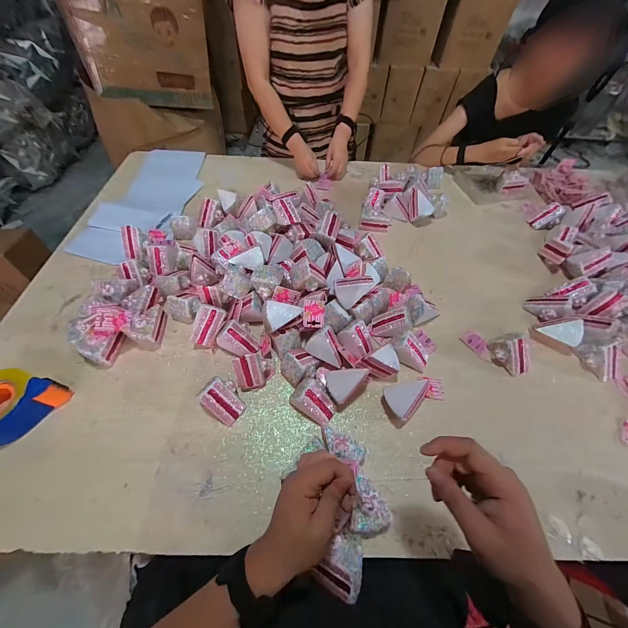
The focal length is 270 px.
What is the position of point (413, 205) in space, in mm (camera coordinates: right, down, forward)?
(322, -352, 869)

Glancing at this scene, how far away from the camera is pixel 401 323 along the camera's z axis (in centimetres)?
62.1

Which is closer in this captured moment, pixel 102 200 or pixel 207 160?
pixel 102 200

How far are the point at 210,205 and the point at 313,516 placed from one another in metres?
0.811

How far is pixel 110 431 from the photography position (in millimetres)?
514

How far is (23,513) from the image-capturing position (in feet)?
1.509

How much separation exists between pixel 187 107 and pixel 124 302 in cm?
179.5

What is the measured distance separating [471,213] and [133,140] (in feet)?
6.854

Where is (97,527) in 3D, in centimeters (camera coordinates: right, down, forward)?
(-34.5, 33.9, 42.7)

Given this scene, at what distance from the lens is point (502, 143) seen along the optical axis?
896mm

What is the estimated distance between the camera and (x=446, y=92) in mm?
1776

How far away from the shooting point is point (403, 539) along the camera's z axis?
1.445 ft

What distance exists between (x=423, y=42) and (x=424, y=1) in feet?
0.548

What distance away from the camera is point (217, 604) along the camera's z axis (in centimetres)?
28.7

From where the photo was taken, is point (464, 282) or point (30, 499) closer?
point (30, 499)

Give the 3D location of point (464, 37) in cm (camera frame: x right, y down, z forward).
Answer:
(88.1, -162.2, 157.3)

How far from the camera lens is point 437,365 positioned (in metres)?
0.627

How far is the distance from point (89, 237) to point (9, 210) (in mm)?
1839

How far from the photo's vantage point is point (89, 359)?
1.830 ft

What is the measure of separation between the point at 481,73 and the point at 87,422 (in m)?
2.608

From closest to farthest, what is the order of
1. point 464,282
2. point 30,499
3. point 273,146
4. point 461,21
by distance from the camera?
point 30,499 < point 464,282 < point 273,146 < point 461,21

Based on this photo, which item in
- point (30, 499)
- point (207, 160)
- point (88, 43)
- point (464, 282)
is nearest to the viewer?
point (30, 499)

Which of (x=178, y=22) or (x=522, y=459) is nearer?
(x=522, y=459)
